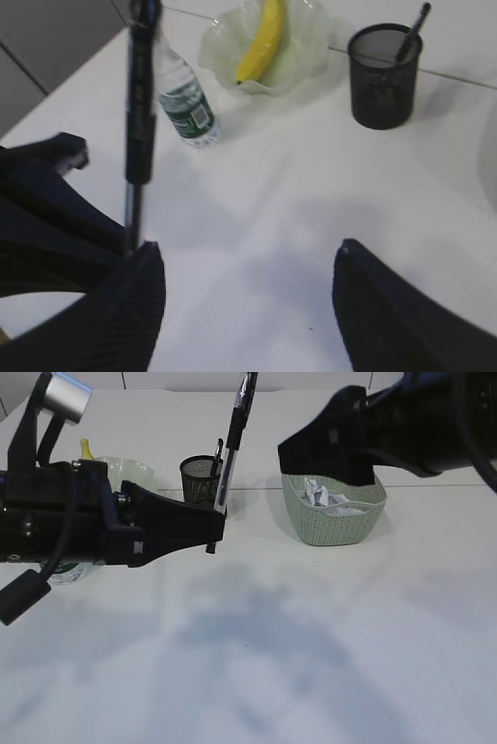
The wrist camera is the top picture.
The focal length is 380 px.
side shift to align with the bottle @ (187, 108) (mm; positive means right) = -70
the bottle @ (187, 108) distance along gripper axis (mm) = 396
